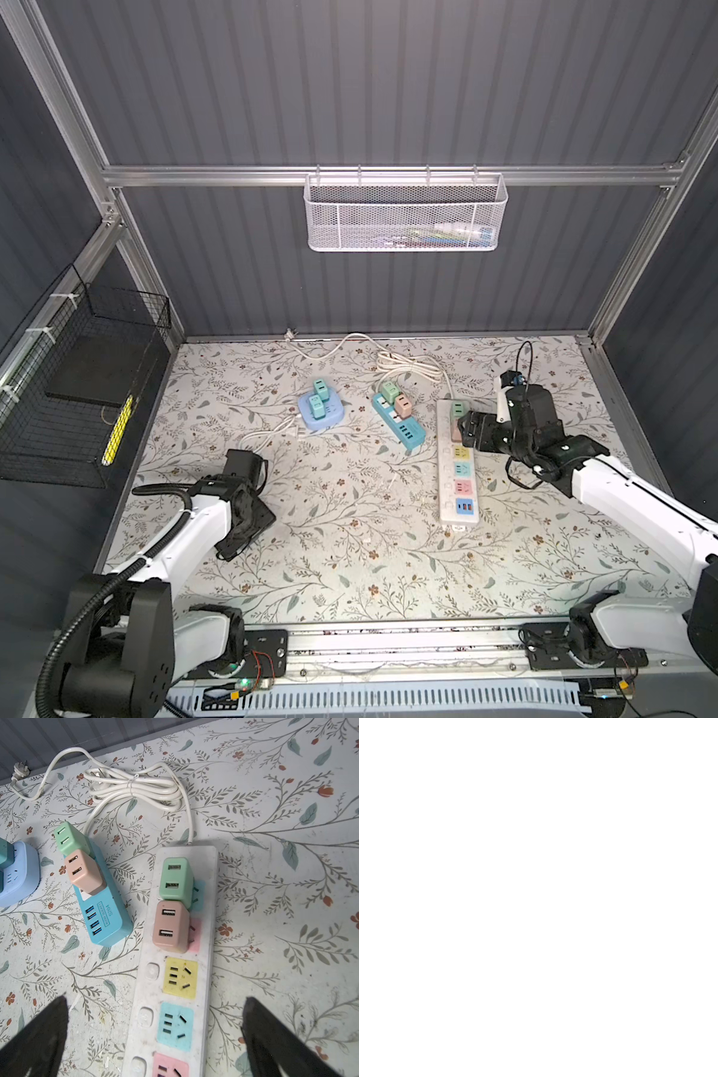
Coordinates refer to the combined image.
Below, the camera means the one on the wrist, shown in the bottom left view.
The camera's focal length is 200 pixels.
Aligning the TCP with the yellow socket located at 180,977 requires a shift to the right.
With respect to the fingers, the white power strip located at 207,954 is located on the right.
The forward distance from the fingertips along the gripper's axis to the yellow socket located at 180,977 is 8.7 cm.
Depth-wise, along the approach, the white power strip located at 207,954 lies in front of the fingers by 9.5 cm.
